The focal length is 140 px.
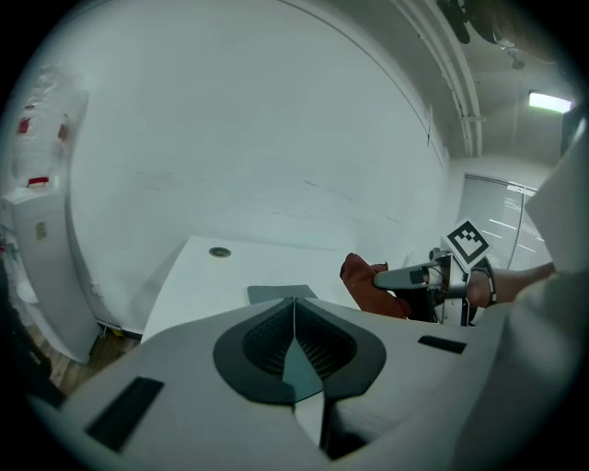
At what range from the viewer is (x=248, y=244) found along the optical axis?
550 mm

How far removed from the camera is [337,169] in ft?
2.255

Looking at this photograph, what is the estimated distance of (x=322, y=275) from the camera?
0.477 meters

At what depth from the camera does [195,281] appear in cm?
25.5

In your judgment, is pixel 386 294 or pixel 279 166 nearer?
pixel 386 294

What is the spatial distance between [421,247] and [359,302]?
241.7 centimetres

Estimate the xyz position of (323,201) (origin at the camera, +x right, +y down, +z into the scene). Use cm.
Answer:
(14.2, -17.2, 70.5)

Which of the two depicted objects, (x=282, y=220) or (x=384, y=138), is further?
(x=384, y=138)

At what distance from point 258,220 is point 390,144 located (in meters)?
1.122

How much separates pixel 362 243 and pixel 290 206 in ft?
2.077

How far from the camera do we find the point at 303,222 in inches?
26.97

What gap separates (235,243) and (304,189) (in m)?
0.392

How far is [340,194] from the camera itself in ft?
2.440

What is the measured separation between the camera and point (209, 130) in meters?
0.400

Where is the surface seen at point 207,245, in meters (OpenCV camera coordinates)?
(-0.302, 0.035, 0.428)

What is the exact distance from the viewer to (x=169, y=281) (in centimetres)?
21.8

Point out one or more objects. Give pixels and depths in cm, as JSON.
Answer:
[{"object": "cloth", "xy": [370, 285], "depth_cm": 21.6}, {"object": "notebook", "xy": [281, 294], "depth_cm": 29.5}]

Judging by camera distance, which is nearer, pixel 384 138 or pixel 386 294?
pixel 386 294
